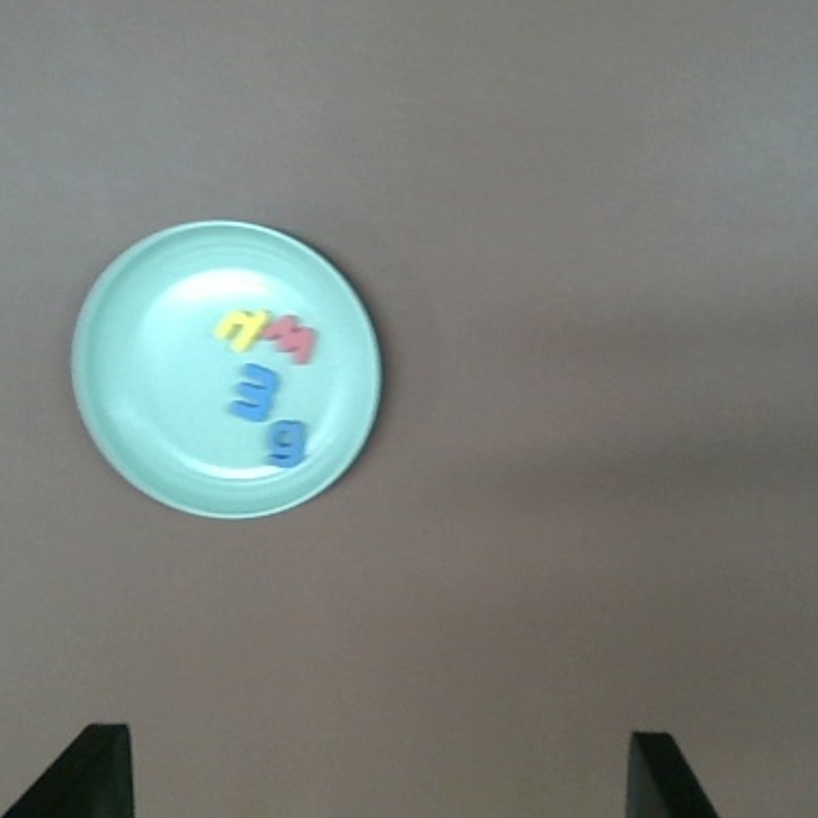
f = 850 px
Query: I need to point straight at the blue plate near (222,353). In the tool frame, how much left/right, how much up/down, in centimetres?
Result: left: 13.5, up: 9.5
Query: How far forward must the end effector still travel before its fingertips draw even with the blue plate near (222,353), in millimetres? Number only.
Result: 417
